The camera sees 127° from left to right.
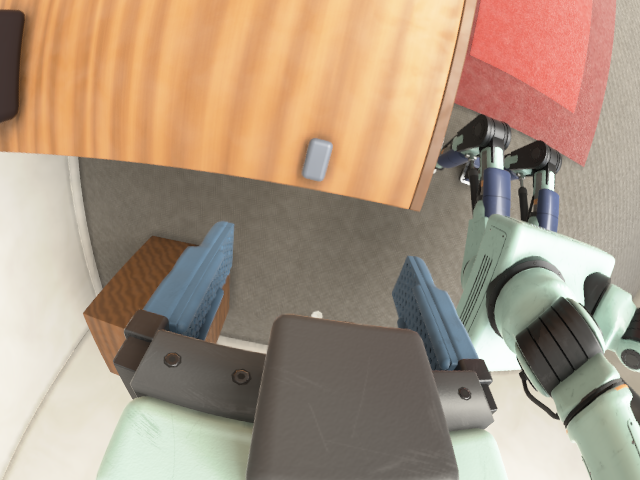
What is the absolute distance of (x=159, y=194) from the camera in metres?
1.099

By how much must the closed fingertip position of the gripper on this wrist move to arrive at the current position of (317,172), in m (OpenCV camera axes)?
(-0.002, -0.082, 0.137)

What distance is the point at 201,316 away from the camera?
11.0cm

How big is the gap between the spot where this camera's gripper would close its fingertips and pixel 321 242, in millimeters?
1041

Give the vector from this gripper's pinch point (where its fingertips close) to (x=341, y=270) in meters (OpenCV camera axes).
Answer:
(0.096, 0.123, 1.108)

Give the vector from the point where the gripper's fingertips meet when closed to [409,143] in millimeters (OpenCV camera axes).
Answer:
(97, -115, 130)

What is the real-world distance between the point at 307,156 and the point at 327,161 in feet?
0.070

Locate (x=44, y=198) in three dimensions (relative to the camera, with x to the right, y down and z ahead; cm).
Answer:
(-118.6, -17.9, 83.3)

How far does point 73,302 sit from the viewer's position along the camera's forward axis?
3.642ft

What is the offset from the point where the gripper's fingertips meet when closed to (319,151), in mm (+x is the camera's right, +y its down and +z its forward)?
(0, -101, 126)

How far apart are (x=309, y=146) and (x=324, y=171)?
0.031 metres

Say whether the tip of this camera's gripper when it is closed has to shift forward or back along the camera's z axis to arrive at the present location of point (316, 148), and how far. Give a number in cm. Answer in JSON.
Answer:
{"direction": "forward", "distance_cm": 12.5}

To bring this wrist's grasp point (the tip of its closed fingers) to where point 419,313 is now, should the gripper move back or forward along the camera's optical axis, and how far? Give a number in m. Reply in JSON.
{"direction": "back", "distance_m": 0.034}

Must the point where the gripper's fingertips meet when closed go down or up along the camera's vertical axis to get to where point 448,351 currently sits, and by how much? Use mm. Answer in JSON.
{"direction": "down", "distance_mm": 30}

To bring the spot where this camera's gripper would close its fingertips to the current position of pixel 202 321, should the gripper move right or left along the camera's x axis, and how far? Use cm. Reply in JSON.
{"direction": "left", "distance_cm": 4.8}

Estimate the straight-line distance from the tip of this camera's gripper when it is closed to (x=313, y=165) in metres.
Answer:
0.160

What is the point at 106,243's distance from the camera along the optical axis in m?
1.225

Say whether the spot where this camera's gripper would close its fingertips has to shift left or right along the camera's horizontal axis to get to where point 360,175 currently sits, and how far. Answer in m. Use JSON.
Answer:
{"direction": "right", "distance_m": 0.045}

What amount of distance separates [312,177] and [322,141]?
0.130 feet

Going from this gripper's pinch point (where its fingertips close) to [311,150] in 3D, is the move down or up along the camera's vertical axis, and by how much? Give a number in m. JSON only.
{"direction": "up", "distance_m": 0.102}
